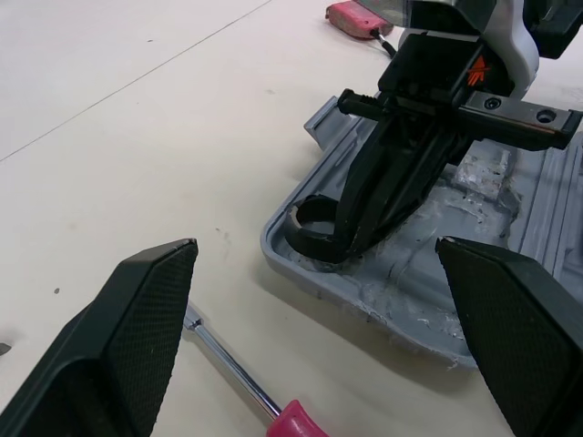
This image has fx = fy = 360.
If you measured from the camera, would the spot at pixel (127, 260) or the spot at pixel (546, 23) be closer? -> The spot at pixel (127, 260)
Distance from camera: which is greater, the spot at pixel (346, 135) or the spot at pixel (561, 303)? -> The spot at pixel (346, 135)
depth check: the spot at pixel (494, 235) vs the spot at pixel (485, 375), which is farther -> The spot at pixel (494, 235)
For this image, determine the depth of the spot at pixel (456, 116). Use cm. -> 14.9 cm
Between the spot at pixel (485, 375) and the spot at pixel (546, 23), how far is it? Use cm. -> 15.9 cm
